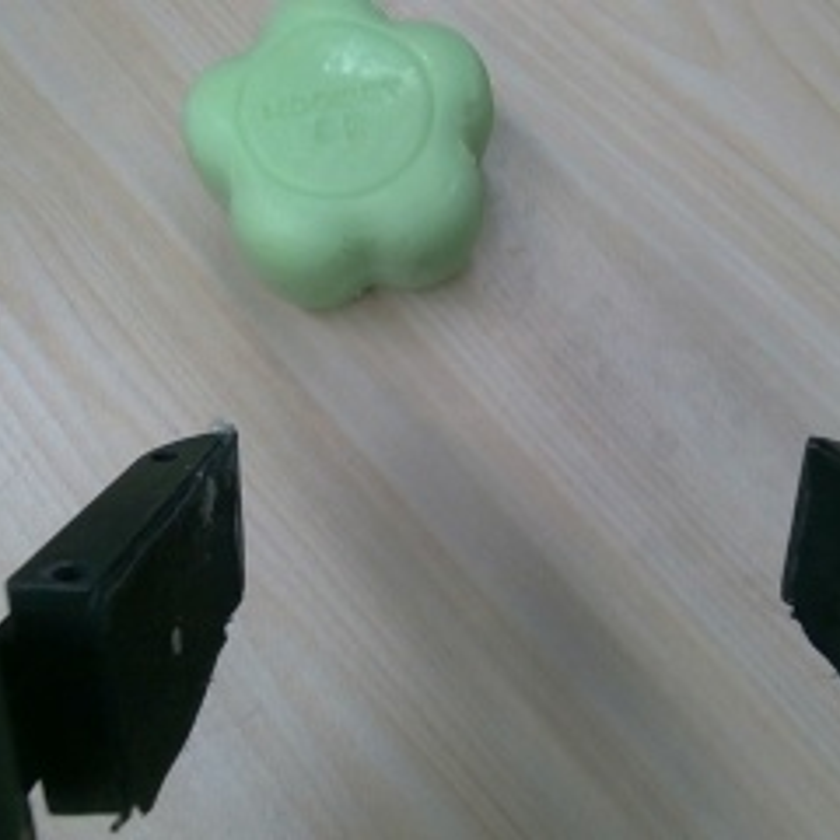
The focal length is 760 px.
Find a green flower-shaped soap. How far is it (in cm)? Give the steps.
Pixel: (334, 120)
Edges: (194, 154), (477, 154)
Apparent span = 477 − 194 = 283 px
True span ≈ 5.7 cm
Depth = focal length × true span ÷ apparent span = 760 × 5.7 ÷ 283 = 15.3 cm
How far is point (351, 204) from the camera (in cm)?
14.5
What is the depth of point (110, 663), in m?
0.065
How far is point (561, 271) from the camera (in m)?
0.180
